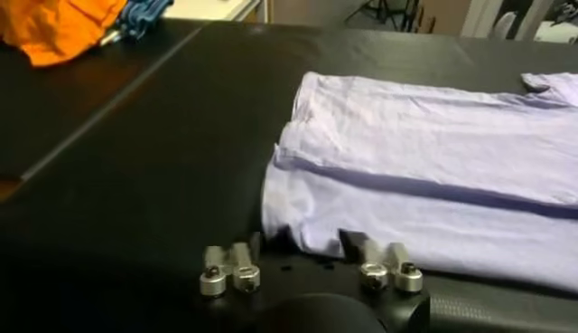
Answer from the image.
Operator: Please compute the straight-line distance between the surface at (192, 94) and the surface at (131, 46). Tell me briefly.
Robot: I'd say 9.6 inches.
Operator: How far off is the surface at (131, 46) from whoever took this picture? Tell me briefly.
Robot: It's 22.0 inches away.
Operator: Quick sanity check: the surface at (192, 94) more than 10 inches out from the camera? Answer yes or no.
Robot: Yes.
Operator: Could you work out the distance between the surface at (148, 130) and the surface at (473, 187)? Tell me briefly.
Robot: I'd say 14.3 inches.
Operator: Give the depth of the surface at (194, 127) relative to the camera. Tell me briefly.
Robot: The surface at (194, 127) sits about 14.5 inches away.
